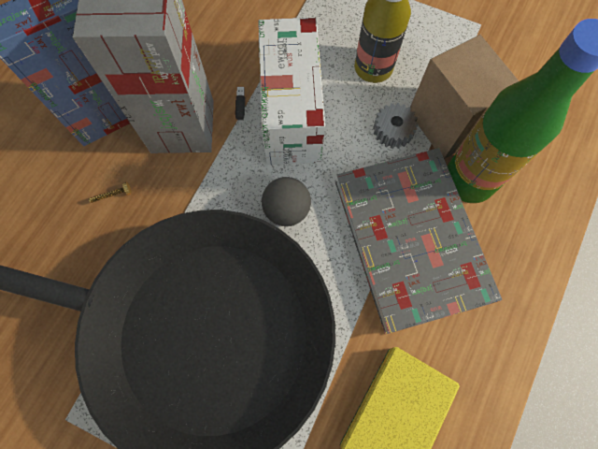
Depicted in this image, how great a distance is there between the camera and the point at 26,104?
549 mm

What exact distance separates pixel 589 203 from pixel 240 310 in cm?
40.3

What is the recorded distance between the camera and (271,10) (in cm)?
59.3

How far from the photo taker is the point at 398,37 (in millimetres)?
487

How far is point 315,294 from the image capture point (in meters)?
0.446

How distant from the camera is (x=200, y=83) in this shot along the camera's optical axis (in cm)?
47.3

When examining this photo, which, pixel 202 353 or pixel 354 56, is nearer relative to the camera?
pixel 202 353

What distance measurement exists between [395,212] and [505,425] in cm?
23.1

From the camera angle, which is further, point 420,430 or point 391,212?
point 391,212

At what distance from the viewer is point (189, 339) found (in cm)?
45.9

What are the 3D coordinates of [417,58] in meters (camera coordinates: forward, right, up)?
(0.568, 0.147, 0.206)

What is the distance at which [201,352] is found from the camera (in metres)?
0.455

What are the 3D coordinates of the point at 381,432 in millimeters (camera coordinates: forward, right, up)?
(414, 75, -188)

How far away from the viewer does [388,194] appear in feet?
1.603

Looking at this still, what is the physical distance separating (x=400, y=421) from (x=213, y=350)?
0.190 metres

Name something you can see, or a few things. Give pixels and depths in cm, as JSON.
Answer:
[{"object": "book", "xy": [415, 240], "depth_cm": 47.3}, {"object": "box", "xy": [149, 69], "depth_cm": 38.4}, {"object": "bottle", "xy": [524, 118], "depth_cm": 36.5}, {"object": "gear", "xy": [398, 120], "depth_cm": 52.6}]

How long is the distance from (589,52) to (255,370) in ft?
1.237
